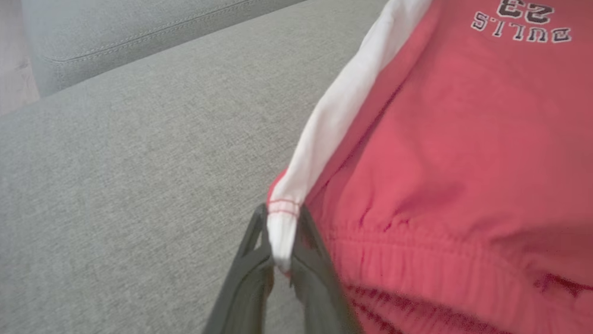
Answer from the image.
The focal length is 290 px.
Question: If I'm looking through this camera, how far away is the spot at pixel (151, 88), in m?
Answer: Estimated at 0.211 meters.

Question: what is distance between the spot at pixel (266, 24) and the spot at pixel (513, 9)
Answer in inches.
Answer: ~7.6 inches

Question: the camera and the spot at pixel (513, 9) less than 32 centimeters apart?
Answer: yes

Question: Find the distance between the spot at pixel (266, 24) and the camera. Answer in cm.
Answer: The camera is 27.6 centimeters from the spot at pixel (266, 24).

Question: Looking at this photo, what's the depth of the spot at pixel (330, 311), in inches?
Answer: Looks like 2.4 inches.

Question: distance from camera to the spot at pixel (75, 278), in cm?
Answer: Around 11.5 centimeters.

